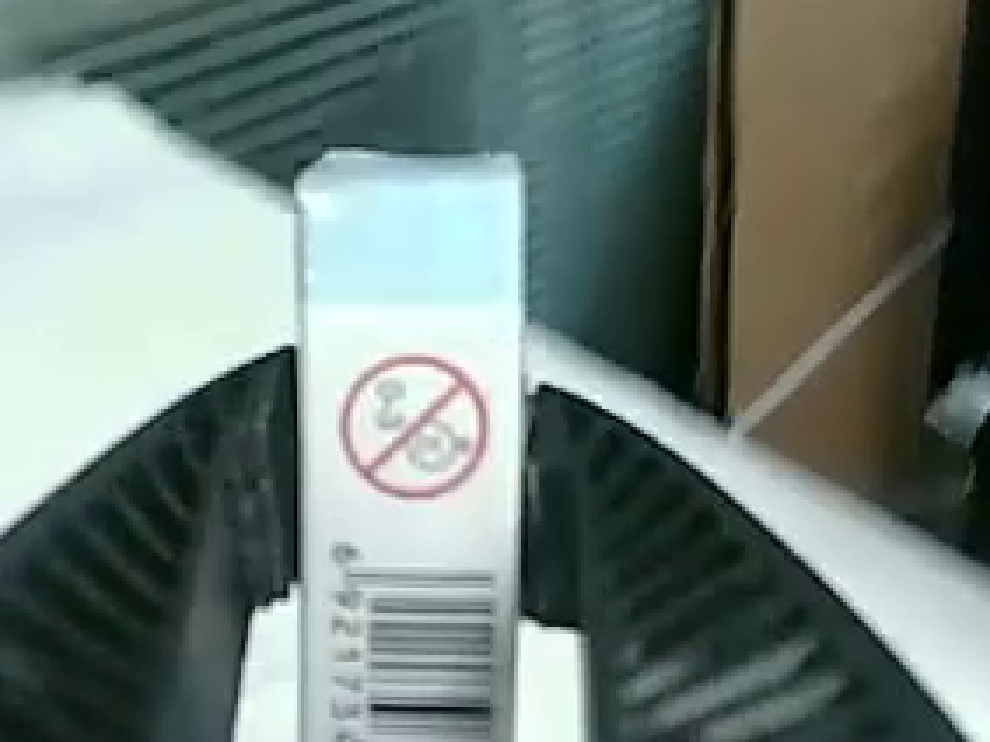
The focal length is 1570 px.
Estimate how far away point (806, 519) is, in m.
0.60
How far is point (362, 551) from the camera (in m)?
0.13
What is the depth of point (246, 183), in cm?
78.3
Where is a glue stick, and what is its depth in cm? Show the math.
Pixel: (407, 722)
Endpoints: (302, 575), (519, 575)
Size in the image = 519 - 302 = 217 px
True size ~ 1.8 cm
Distance from the camera = focal length * true size / size in the image = 1570 * 1.8 / 217 = 13.0 cm
